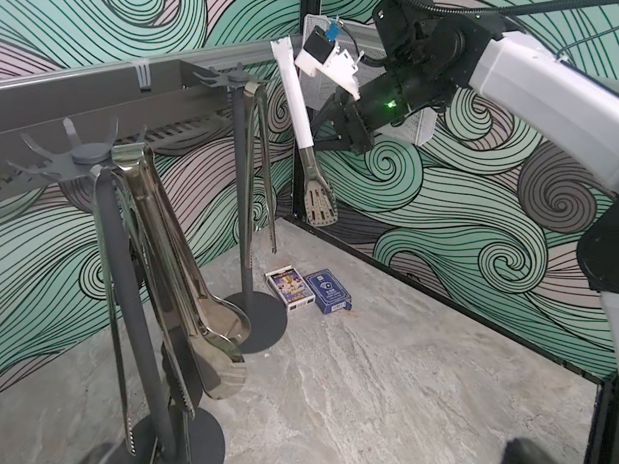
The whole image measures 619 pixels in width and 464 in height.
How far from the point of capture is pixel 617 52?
528mm

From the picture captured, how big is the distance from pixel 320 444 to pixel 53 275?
471 millimetres

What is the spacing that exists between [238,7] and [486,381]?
0.715 meters

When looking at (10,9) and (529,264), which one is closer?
(10,9)

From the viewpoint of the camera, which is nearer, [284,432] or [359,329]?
[284,432]

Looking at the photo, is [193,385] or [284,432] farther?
[284,432]

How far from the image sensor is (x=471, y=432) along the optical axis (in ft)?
1.903

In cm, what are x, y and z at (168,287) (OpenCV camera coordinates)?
(-11.8, 4.4, 33.3)

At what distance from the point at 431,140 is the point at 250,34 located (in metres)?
0.380

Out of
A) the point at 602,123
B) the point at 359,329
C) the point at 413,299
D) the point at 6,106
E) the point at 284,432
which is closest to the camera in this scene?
the point at 602,123

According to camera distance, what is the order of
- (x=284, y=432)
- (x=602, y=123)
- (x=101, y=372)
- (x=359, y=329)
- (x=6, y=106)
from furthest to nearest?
(x=359, y=329) → (x=101, y=372) → (x=284, y=432) → (x=6, y=106) → (x=602, y=123)

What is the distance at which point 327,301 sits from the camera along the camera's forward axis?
0.756 m

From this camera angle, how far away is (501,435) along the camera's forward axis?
1.896 feet

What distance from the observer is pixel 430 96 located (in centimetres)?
49.2

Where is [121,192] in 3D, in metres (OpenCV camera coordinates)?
(-0.138, -0.027, 0.290)

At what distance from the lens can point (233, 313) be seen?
0.395 m

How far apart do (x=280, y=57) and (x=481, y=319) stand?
2.097ft

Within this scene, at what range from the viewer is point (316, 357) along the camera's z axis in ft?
2.201

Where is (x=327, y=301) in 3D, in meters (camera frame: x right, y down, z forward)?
(0.034, 0.125, 0.756)

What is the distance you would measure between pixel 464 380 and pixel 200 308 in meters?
0.486

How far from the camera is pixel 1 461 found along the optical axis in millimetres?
512

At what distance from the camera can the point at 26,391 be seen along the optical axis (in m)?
0.592

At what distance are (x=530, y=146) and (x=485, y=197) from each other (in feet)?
0.382
